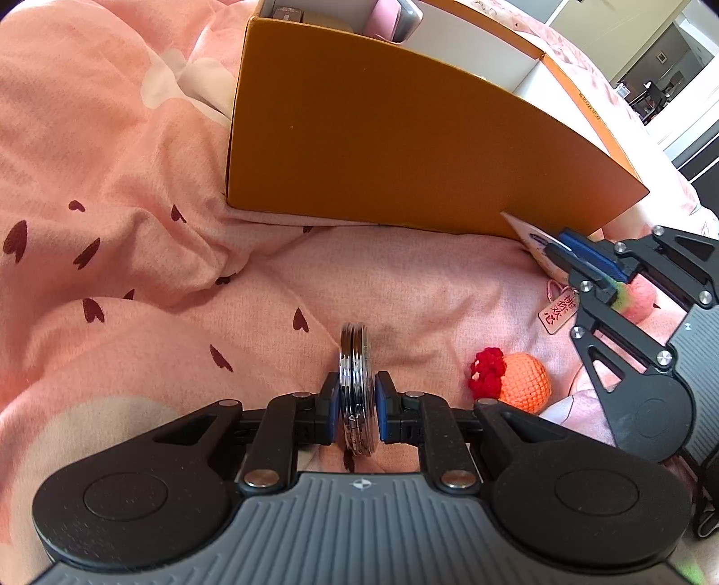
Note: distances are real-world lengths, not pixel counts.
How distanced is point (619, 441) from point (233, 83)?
1.101 ft

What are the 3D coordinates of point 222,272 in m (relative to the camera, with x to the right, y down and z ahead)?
(-0.079, -0.016, 0.182)

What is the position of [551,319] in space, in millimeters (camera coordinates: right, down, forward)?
(148, 15, 231)

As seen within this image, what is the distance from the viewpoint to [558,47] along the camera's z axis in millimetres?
828

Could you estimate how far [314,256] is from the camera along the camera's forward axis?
8.09 inches

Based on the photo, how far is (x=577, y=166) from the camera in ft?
0.547

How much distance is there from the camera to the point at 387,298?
20.4cm

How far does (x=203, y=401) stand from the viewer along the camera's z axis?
0.333 feet

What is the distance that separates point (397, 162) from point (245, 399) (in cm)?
13.5

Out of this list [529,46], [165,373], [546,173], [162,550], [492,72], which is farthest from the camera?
[492,72]

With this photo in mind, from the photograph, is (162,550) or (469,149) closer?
(162,550)

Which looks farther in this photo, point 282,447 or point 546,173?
point 546,173

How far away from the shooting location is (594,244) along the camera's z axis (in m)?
0.162

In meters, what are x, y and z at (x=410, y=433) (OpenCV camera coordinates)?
(0.016, 0.042, 0.101)

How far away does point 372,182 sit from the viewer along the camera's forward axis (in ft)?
0.583

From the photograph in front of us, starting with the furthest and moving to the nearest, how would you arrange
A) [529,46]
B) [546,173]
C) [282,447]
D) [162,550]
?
[529,46], [546,173], [282,447], [162,550]

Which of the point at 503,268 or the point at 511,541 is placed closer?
the point at 511,541

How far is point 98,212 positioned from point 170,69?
0.549 feet

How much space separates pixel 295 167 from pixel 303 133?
0.078ft

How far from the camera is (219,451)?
0.071m

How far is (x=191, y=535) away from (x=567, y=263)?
0.691 feet

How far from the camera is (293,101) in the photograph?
12.2cm

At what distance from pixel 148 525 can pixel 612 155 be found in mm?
357
